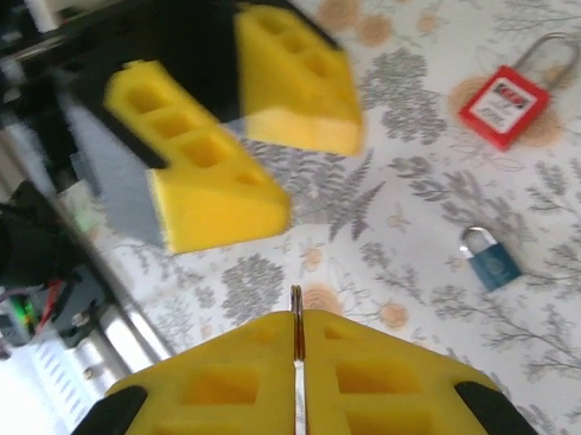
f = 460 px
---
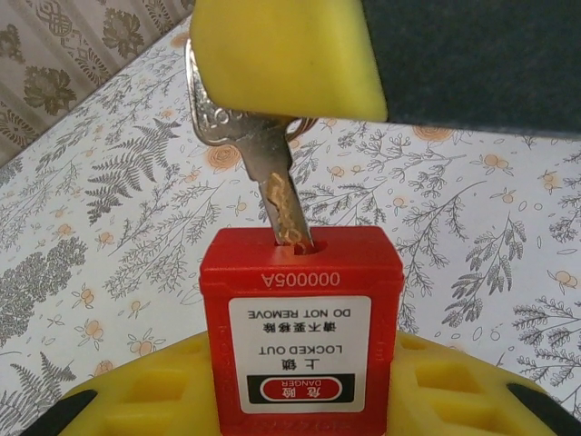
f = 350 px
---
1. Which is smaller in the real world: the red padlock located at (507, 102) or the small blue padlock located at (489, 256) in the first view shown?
The small blue padlock
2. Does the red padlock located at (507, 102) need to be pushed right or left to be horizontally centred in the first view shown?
Left
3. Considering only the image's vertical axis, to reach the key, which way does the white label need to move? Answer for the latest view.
Up
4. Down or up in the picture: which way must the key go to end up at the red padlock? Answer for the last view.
Down
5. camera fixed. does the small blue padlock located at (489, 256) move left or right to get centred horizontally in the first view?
Left
